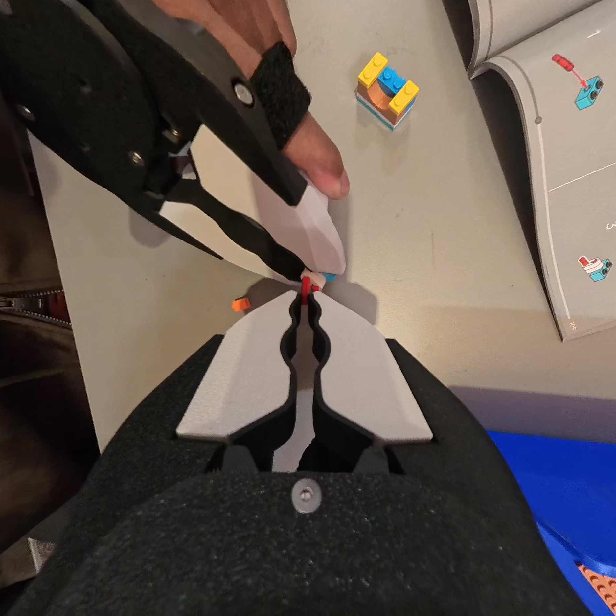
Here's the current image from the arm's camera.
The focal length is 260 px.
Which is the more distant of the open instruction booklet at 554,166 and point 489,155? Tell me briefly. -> The more distant is point 489,155.
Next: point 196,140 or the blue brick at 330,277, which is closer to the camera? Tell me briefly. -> Going with point 196,140.
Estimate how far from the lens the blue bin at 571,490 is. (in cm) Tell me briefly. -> About 12.5 centimeters from the camera.
